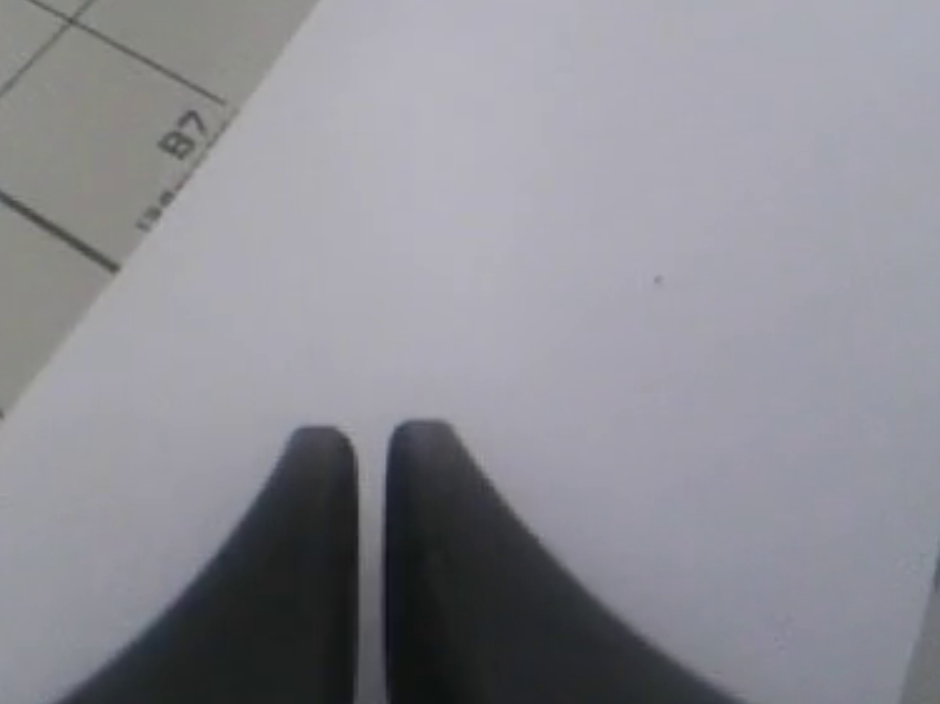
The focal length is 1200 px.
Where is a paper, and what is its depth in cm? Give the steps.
Pixel: (683, 161)
Endpoints: (256, 99), (924, 603)
Size in the image = √((924 - 256)² + (603 - 99)²) = 837 px
Physical size ≈ 9.9 cm
Distance from the camera = focal length · physical size / size in the image = 1200 · 9.9 / 837 = 14.2 cm
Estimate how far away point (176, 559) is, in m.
0.134
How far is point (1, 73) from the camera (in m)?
0.174
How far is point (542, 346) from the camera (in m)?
0.141
